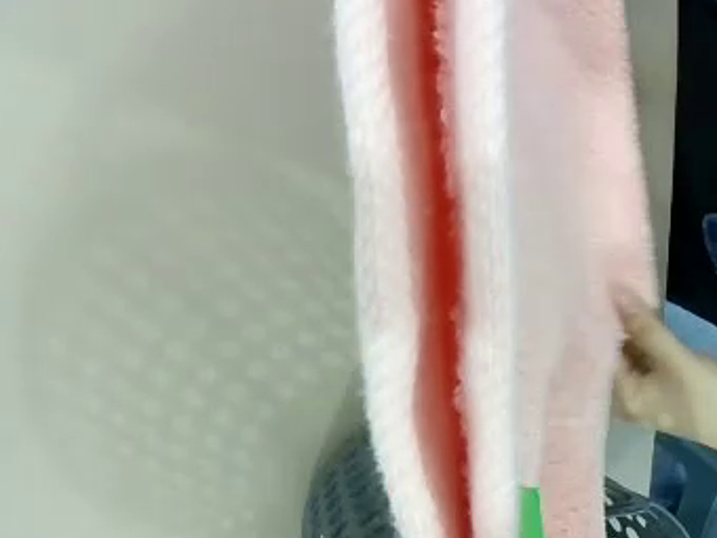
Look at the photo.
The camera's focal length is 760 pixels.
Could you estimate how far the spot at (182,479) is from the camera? 52.6 centimeters
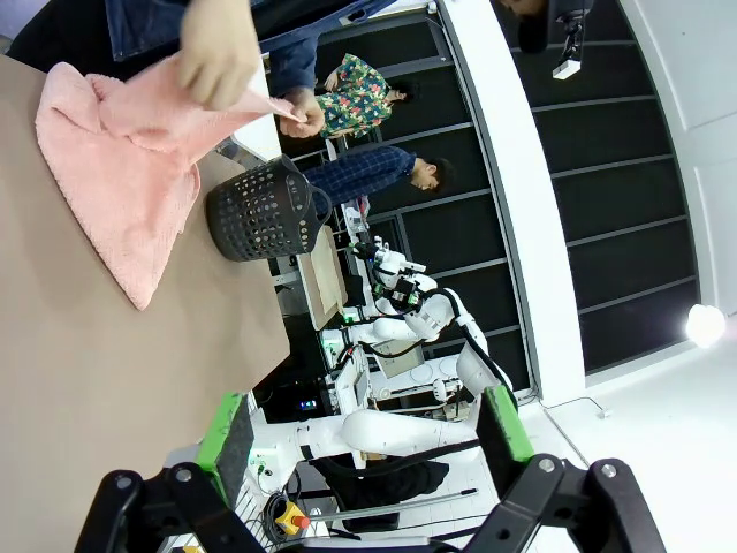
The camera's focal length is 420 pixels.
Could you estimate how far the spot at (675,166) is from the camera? 418.6 centimeters
